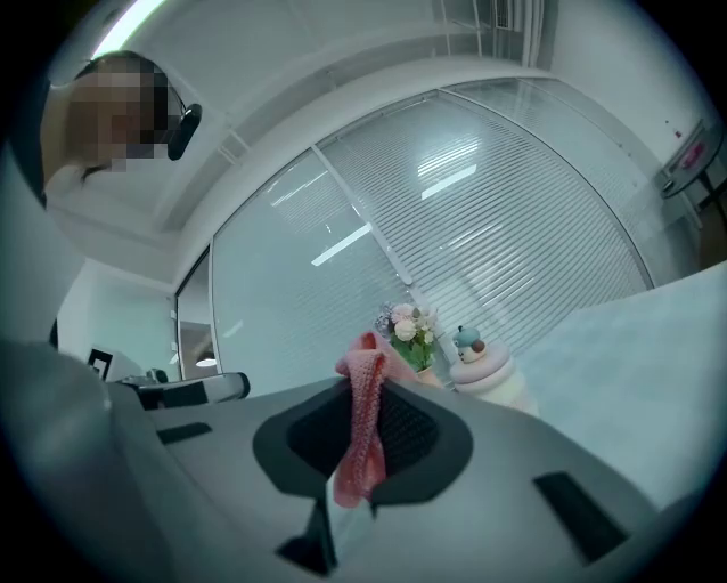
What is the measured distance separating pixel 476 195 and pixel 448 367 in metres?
0.654

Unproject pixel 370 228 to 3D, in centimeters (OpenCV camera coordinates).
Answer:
(2.9, -25.0, 66.0)

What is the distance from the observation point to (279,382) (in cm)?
64.6

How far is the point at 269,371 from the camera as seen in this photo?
0.674 meters

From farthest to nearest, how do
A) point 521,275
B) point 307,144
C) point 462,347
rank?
point 307,144
point 521,275
point 462,347

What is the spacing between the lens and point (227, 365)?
0.772 m

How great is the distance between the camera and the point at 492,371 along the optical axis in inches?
4.84

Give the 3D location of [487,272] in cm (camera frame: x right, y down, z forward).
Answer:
(40.9, -6.4, 49.3)

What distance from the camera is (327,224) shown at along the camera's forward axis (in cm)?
75.4

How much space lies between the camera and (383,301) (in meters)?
0.590

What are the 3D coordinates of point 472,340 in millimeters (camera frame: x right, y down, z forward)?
(105, 48, 146)

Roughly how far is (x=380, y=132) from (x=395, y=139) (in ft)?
0.521

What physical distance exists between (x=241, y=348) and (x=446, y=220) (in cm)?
111.4

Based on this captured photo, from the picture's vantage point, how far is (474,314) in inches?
18.90

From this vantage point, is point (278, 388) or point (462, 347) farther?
point (278, 388)

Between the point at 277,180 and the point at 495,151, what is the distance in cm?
133.2

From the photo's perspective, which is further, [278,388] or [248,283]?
[248,283]

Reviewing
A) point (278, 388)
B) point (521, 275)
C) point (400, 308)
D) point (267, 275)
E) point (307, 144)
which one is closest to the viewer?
point (400, 308)

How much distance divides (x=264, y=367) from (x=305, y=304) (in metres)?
0.364

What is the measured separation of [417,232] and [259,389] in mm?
972

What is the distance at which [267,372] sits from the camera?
67.6cm

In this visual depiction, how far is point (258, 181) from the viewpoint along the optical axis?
107.9 centimetres

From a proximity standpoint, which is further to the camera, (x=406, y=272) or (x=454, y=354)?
(x=406, y=272)
